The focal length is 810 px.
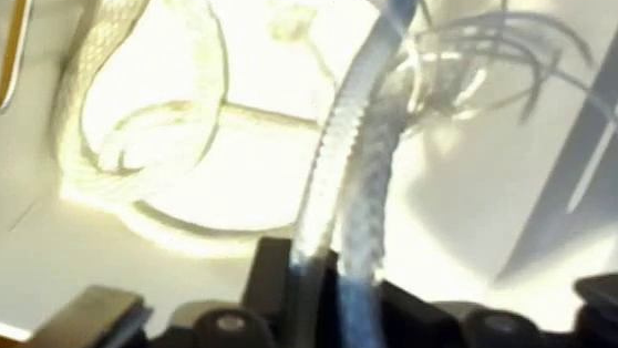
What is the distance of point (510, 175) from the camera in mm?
508

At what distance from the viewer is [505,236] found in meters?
0.52

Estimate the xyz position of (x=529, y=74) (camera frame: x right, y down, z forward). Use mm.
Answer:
(121, -55, 491)

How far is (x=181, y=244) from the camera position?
1.660 ft

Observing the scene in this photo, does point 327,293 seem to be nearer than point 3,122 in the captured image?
Yes

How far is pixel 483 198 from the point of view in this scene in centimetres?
51.3

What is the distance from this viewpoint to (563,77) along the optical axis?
1.603 feet

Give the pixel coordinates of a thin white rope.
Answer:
(368, 72)

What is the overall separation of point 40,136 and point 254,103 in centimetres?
13.1

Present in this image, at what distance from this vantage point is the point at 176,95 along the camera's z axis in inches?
19.51

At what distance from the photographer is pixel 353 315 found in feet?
0.48

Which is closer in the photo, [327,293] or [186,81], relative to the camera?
[327,293]

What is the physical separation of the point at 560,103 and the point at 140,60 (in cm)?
24.3

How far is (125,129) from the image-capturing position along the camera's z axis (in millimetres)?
498

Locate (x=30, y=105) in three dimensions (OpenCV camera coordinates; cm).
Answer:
(-15.2, -3.8, 42.9)

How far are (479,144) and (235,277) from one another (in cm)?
16.3

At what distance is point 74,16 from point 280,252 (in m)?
0.34

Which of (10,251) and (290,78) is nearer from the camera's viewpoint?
(10,251)
